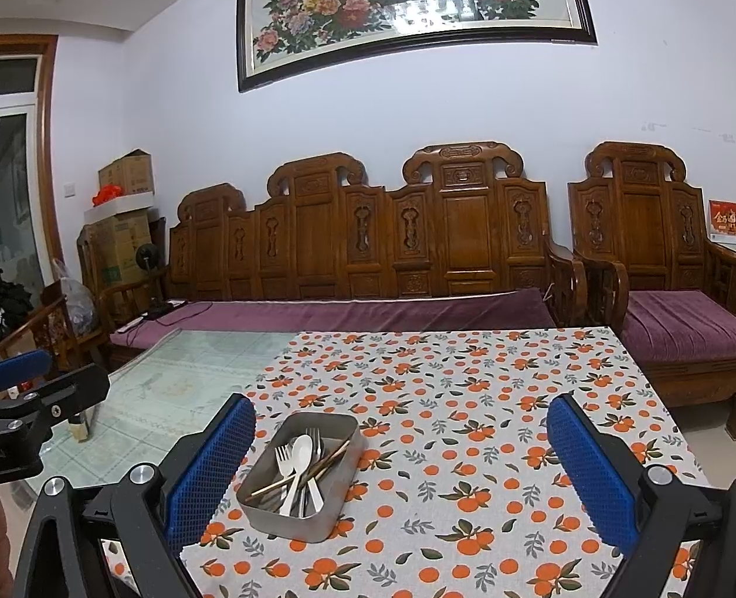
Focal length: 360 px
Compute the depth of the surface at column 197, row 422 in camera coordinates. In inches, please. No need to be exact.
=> 25 inches
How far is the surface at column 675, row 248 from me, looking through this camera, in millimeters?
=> 1138 millimeters
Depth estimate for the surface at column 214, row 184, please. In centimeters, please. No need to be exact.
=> 189 centimeters
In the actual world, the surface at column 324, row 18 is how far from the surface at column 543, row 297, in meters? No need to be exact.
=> 1.70 meters
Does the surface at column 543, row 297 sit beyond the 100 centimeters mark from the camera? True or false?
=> true
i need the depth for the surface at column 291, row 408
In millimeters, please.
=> 666 millimeters
